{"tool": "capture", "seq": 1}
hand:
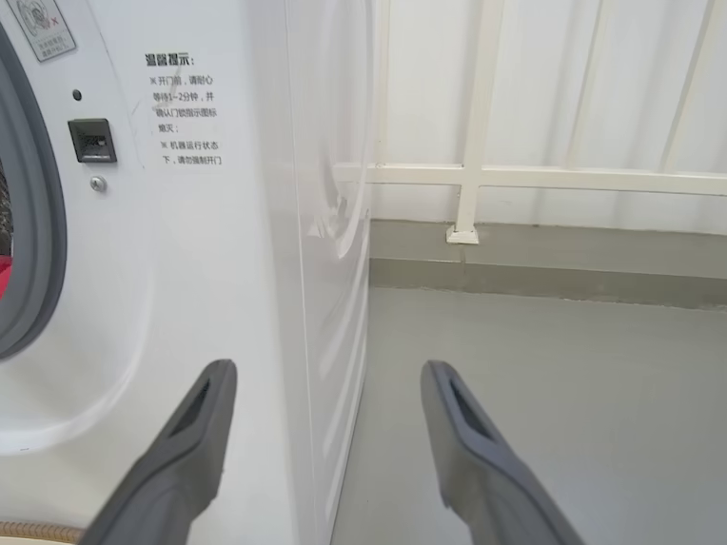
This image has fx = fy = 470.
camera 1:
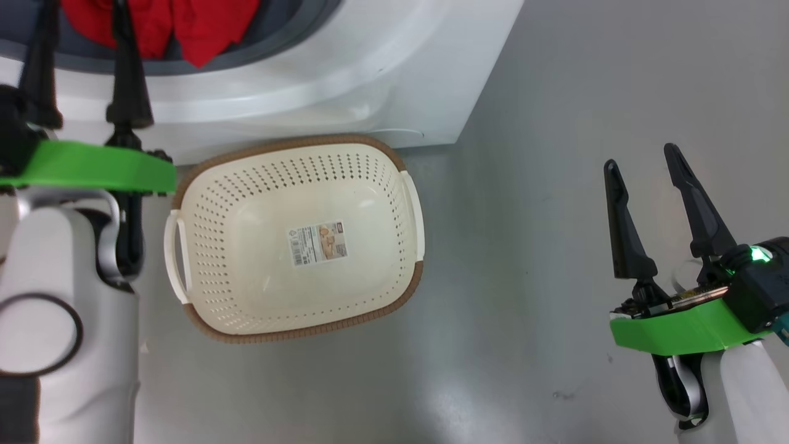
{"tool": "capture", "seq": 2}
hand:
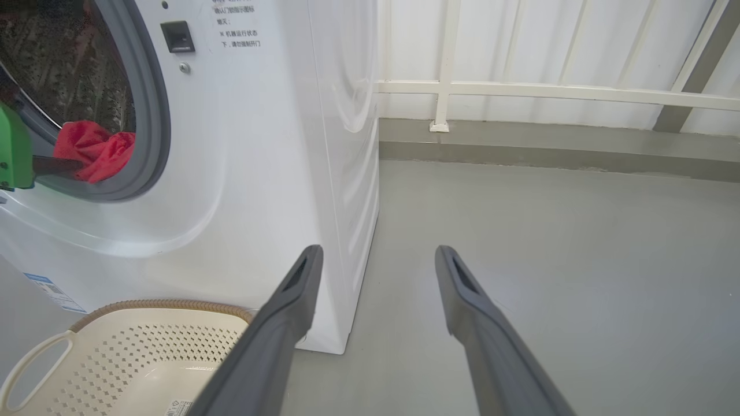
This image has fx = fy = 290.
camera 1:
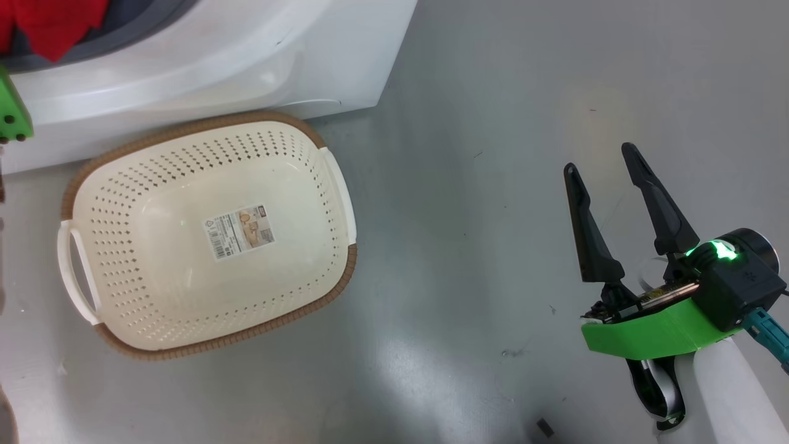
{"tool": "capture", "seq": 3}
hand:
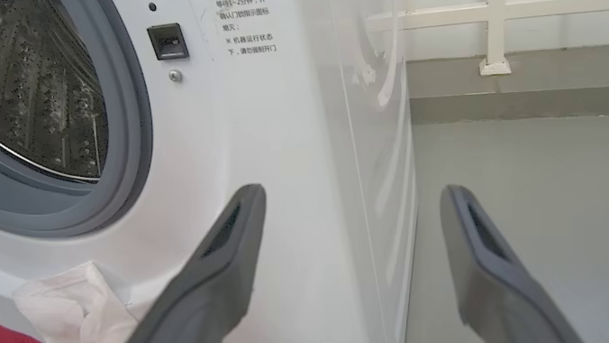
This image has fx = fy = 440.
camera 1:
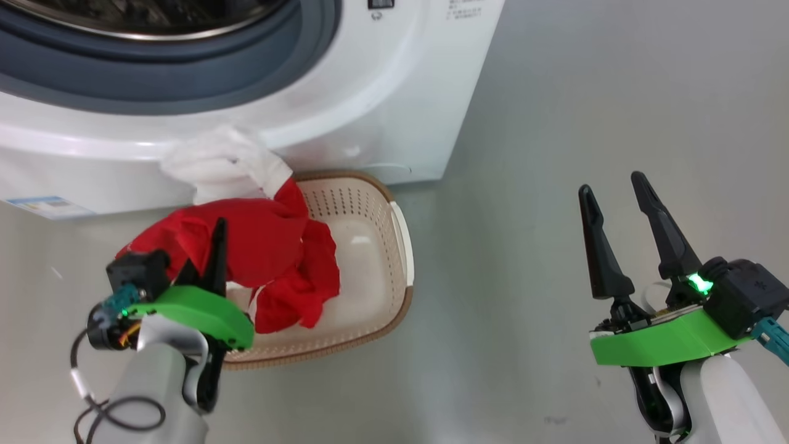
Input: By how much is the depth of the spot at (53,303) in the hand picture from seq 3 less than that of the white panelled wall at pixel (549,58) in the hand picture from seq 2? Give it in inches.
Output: 20.0
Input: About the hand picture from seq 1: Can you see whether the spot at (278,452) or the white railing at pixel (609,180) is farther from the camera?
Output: white railing at pixel (609,180)
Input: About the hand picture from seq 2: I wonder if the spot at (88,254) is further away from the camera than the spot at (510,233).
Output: no
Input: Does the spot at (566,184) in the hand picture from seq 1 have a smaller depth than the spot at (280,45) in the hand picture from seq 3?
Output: no
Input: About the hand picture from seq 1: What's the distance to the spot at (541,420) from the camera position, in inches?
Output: 28.5
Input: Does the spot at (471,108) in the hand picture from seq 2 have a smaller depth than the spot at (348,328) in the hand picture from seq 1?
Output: no
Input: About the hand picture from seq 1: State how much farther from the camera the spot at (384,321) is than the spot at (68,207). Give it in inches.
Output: 27.7
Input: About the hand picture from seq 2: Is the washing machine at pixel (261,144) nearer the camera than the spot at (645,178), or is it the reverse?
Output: washing machine at pixel (261,144)
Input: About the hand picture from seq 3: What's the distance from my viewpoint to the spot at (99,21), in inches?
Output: 11.1
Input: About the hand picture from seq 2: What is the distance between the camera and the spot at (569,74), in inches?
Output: 37.7
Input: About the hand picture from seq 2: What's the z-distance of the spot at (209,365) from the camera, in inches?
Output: 17.8
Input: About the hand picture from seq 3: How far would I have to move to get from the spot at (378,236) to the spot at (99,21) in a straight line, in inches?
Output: 10.9
